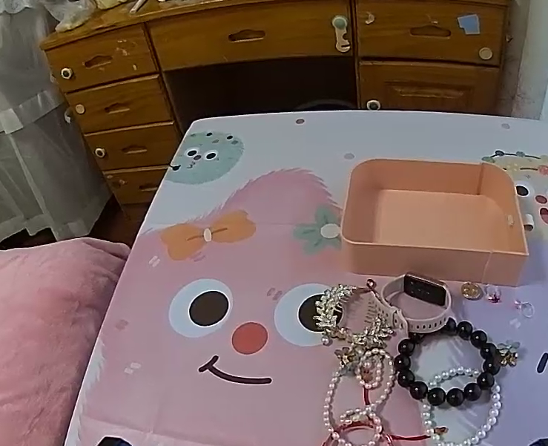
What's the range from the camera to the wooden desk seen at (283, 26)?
The wooden desk seen at (283, 26) has a depth from the camera of 1003mm.
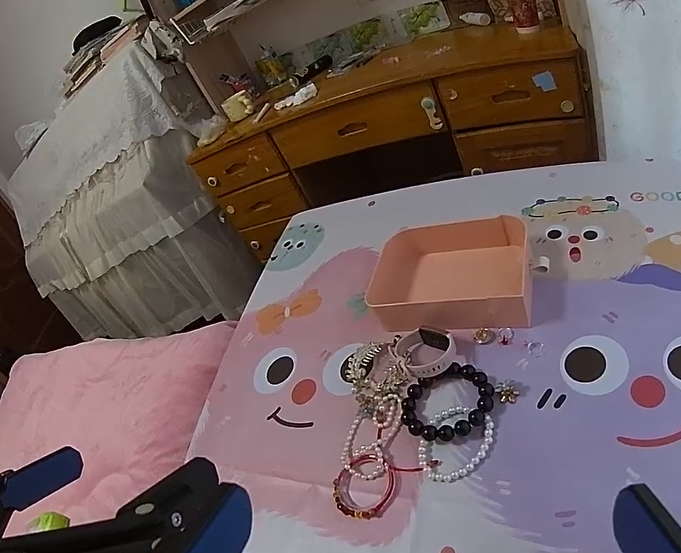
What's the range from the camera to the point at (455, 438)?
The point at (455, 438) has a depth from the camera of 366mm.
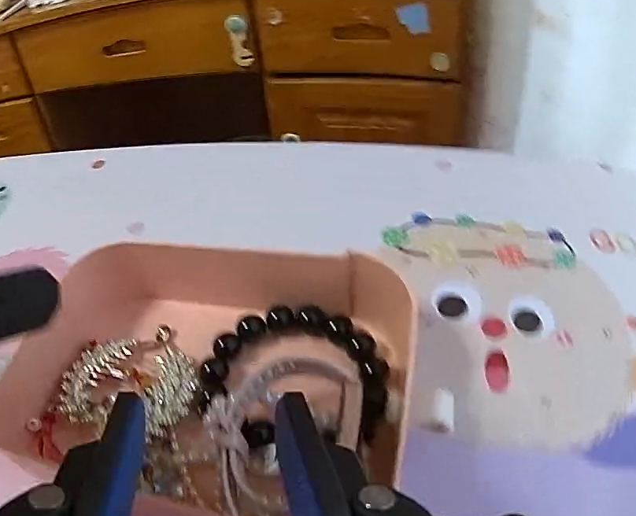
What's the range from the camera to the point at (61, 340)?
The point at (61, 340) has a depth from the camera of 224mm.
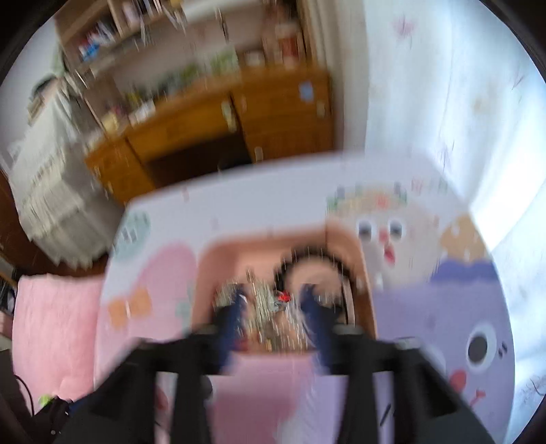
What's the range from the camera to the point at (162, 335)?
The point at (162, 335) has a depth from the camera of 231mm.
